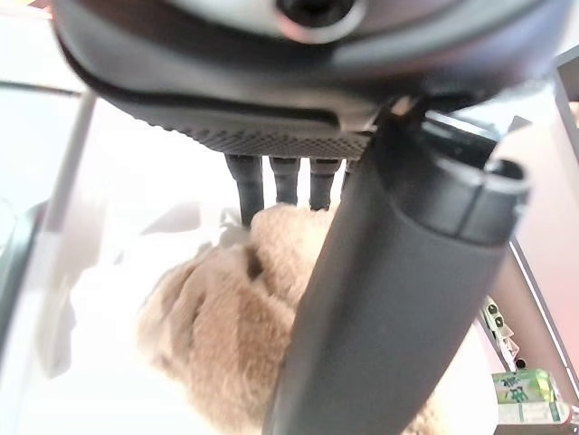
Question: Is the spot at (x=125, y=41) at a shallower depth than the spot at (x=303, y=363)? Write 1 for yes and 0 for no.
Answer: 1

Question: Report the point-to-point distance between the spot at (x=320, y=398) and the spot at (x=460, y=222). No need to be exact.
Answer: around 5 cm

Question: which of the spot at (x=327, y=241) and the spot at (x=460, y=222) does the camera see from farther away
Answer: the spot at (x=327, y=241)

Question: The spot at (x=326, y=391): more than 2.9 cm from the lens or not? Write 1 for yes and 0 for no.
Answer: 1

Question: For this image, determine the depth of the spot at (x=311, y=351). No need to be exact.
Answer: around 6 cm

Question: Can you tell how far the spot at (x=320, y=398) is from the camera? No need to be exact.
Answer: around 7 cm

Question: Now find how far the spot at (x=311, y=351) is from the spot at (x=327, y=241). No need to be exact.
Answer: around 3 cm

